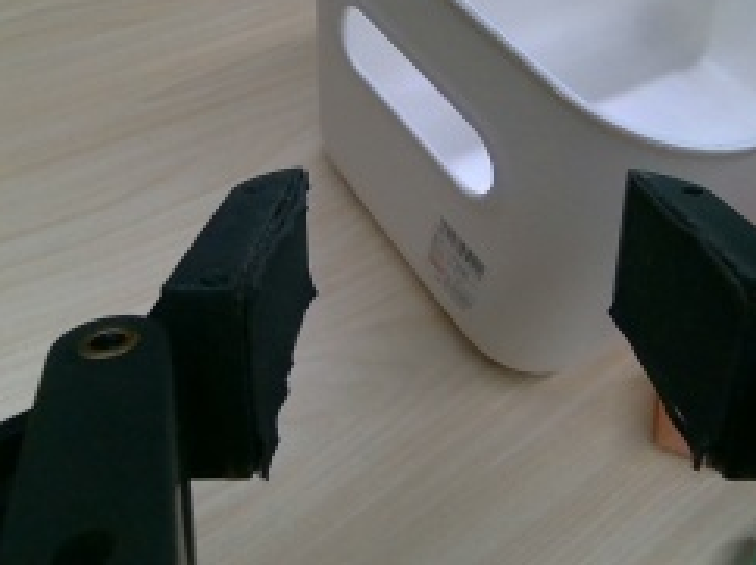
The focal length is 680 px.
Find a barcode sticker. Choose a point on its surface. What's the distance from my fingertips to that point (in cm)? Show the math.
Where the fingertips would meet: pixel (466, 235), depth ≈ 11.4 cm
Barcode sticker: pixel (457, 263), depth ≈ 24.0 cm
Ahead = object depth − fingertip depth = 24.0 − 11.4 = 12.6 cm
Right of the fingertips ≈ 0.8 cm
Down from the fingertips ≈ 1.8 cm
Straight-line distance = √(ahead² + right² + down²) = √(12.6² + 0.8² + 1.8²) = 12.8 cm
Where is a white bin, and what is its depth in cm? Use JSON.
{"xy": [585, 26], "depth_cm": 40.4}
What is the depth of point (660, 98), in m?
0.382
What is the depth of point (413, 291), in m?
0.289
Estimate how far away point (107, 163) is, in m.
0.313
